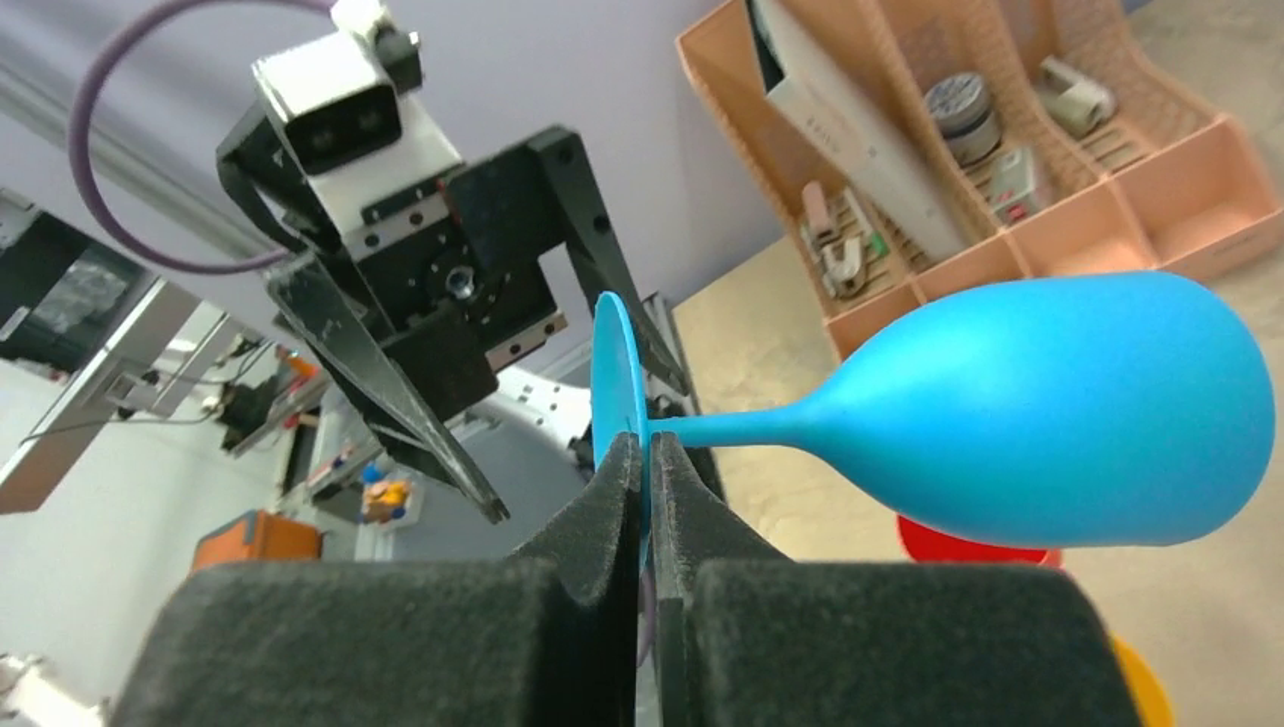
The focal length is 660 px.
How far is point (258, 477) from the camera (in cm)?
282.4
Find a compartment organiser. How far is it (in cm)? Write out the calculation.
Location: (1196, 190)
Edge pixels: (1175, 145), (1235, 261)
Apparent size = √((1235 − 1175)² + (261 − 145)²) = 131 px
Actual size ≈ 9.9 cm
Depth = focal length × actual size ÷ apparent size = 660 × 9.9 ÷ 131 = 49.9 cm
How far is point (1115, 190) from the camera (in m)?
0.499
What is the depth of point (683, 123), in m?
0.734
